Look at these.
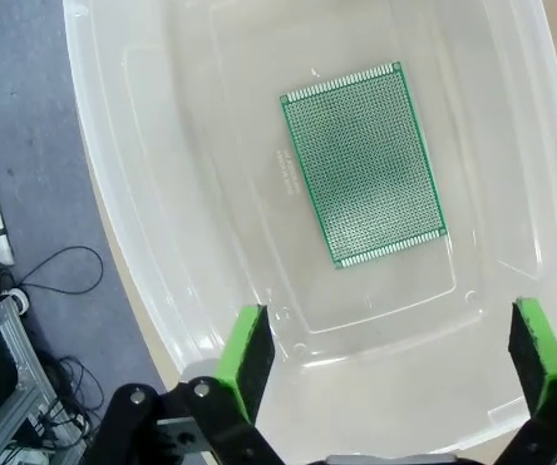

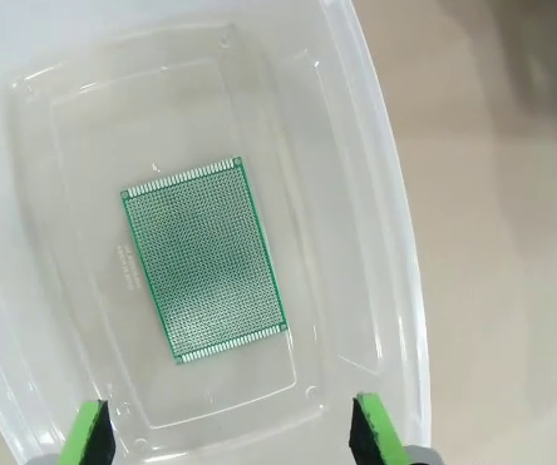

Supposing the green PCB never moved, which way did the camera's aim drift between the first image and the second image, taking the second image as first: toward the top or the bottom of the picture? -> The bottom.
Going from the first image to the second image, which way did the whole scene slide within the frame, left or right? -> Left.
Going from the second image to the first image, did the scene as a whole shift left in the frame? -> No.
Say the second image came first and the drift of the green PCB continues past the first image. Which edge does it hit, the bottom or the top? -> The top.
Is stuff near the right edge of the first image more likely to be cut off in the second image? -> No.
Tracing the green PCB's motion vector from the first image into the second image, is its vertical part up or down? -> Down.
